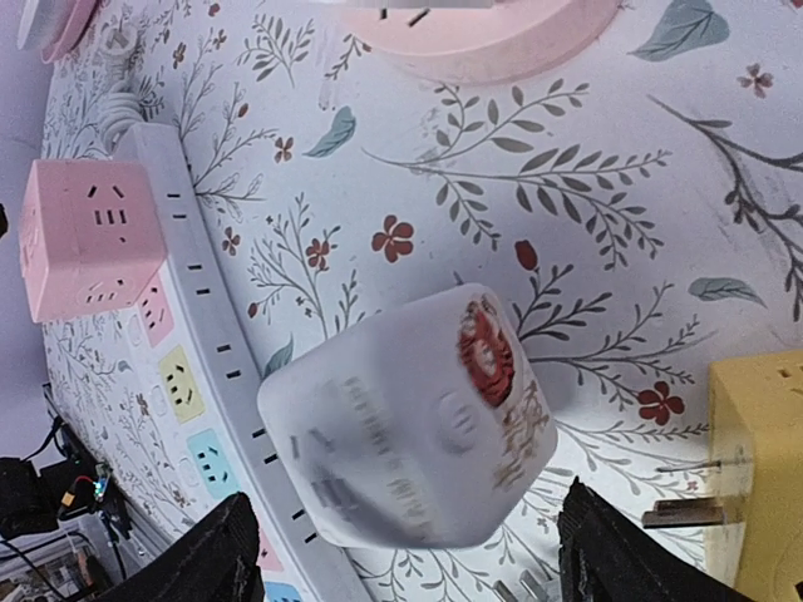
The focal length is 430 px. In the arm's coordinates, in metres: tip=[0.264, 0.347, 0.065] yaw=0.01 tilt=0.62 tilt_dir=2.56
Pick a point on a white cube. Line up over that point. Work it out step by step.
White cube: at (408, 420)
Going straight down, the gripper lands at: (409, 517)
Error right in the image ≈ 0.003 m
Error up in the image ≈ 0.029 m
Image right, in the arm's axes = (cos(yaw), sin(yaw)) = (cos(0.01), sin(0.01)) = (1.000, 0.010)
Image up, in the arm's axes = (-sin(yaw), cos(yaw)) = (-0.010, 1.000)
Move = error right * image right + error up * image up = 0.003 * (1.000, 0.010) + 0.029 * (-0.010, 1.000) = (0.003, 0.029) m
Goal = tip + move = (0.264, 0.347) + (0.003, 0.029) = (0.267, 0.376) m
Distance to move = sqrt(0.003^2 + 0.029^2) = 0.029 m
Lined up to begin with (within 0.02 m)? 0.029 >= 0.02, so no
